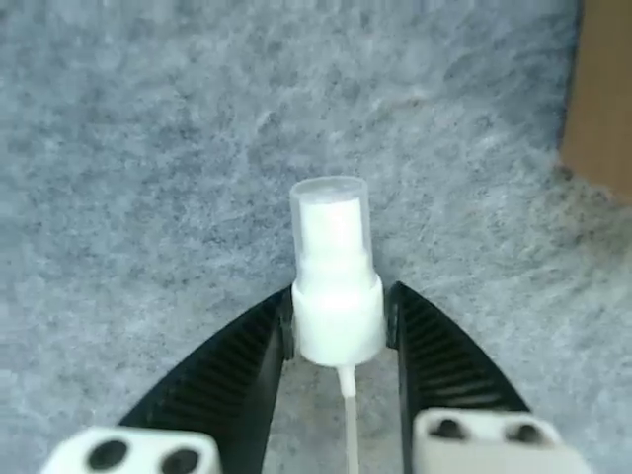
| pixel [104, 420] depth value | 14cm. |
| pixel [376, 43] camera distance | 10cm. |
| pixel [248, 322] camera distance | 11cm. |
| straight-line distance pixel [248, 322] to pixel [104, 420] | 7cm. |
| distance pixel [438, 39] to pixel [418, 248] | 5cm. |
